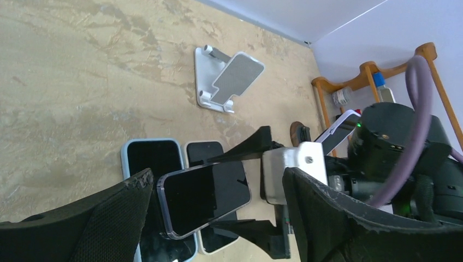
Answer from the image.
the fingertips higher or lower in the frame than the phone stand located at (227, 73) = lower
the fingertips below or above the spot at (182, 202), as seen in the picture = above
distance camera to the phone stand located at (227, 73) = 34 cm
